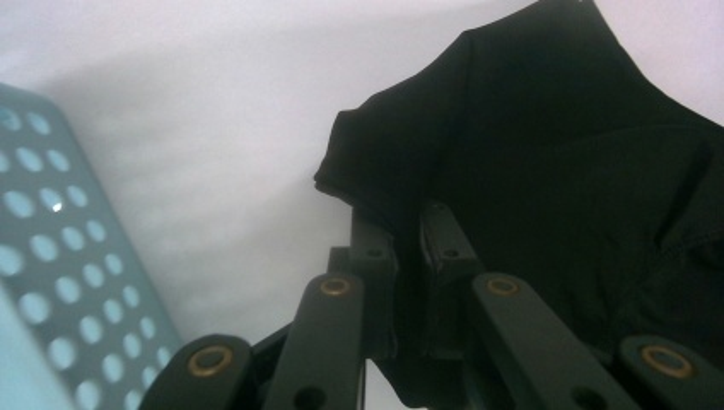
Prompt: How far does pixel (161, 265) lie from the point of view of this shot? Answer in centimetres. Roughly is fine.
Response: 18 cm or so.

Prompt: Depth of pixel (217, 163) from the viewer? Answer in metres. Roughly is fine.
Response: Around 0.18 m.

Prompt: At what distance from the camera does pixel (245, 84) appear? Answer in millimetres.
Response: I'd estimate 173 mm.

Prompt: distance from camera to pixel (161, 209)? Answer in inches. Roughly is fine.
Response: 7 in.

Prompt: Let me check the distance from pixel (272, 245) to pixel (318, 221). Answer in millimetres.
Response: approx 26 mm

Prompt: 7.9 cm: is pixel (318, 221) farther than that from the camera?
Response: yes

